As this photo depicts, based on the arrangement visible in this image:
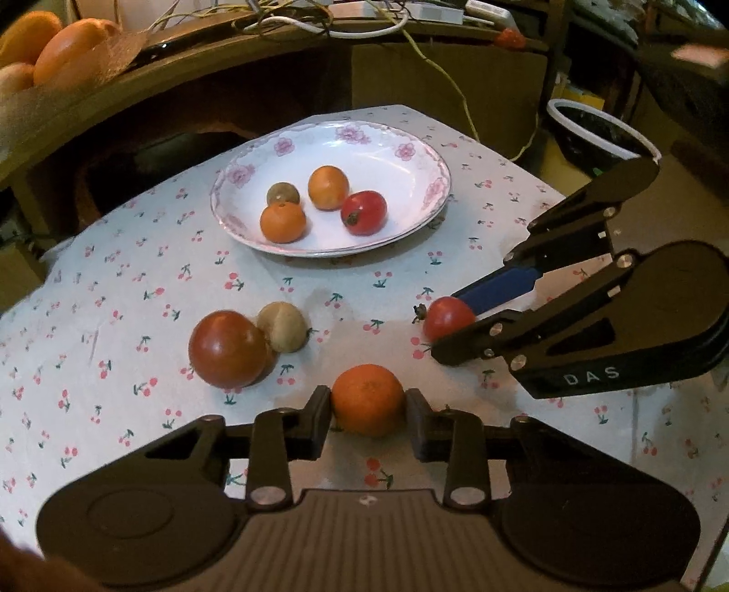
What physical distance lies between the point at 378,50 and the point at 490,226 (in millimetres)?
282

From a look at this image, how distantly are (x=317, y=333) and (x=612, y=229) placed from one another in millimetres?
163

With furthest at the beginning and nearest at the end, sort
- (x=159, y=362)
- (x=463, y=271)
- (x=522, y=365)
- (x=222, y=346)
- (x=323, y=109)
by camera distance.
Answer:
1. (x=323, y=109)
2. (x=463, y=271)
3. (x=159, y=362)
4. (x=222, y=346)
5. (x=522, y=365)

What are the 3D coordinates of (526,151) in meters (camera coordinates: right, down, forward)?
(0.348, -0.357, 0.615)

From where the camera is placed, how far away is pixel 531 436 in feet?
0.255

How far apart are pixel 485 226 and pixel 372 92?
0.872 feet

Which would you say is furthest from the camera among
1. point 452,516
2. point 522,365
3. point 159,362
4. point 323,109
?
point 323,109

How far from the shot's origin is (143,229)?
256mm

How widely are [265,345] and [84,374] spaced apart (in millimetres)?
146

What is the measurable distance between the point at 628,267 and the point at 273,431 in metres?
0.127

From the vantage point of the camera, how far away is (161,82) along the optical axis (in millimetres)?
214

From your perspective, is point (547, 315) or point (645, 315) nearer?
point (645, 315)

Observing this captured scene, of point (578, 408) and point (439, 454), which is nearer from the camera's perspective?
point (439, 454)

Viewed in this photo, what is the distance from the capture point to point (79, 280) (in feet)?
0.733

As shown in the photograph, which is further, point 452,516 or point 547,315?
point 547,315

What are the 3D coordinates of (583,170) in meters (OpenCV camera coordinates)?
(0.386, -0.258, 0.473)

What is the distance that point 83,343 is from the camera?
0.612 ft

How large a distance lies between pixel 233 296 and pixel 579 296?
19.4 cm

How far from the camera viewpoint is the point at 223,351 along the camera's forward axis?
0.500 feet

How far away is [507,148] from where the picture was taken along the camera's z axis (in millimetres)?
561

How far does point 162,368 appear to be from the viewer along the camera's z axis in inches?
7.10

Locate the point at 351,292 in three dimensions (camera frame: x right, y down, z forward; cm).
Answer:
(-1.0, -1.5, 21.4)

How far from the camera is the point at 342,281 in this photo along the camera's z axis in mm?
217
